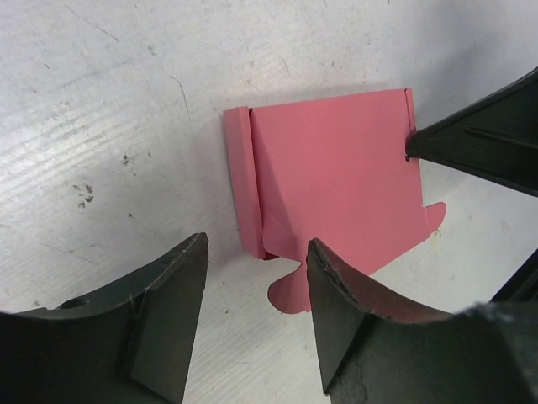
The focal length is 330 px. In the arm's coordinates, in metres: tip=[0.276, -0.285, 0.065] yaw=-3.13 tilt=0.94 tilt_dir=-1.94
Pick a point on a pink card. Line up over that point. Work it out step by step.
Pink card: pixel (320, 170)
Spot straight below the gripper: (220, 231)
Offset right in the image: about 0.044 m
Offset up in the image: about 0.035 m
Image right, in the arm's axes = (cos(yaw), sin(yaw)) = (cos(-3.13), sin(-3.13)) = (-1.000, -0.012)
Image up, in the arm's axes = (-sin(yaw), cos(yaw)) = (0.012, -1.000)
Move = offset right * image right + offset up * image up = 0.044 * (-1.000, -0.012) + 0.035 * (0.012, -1.000) = (-0.044, -0.036) m
Goal = tip + move = (0.276, -0.285) + (-0.044, -0.036) = (0.232, -0.321) m
Distance to move = sqrt((-0.044)^2 + (-0.036)^2) = 0.057 m
Lined up already (within 0.02 m)? 0.057 >= 0.02, so no
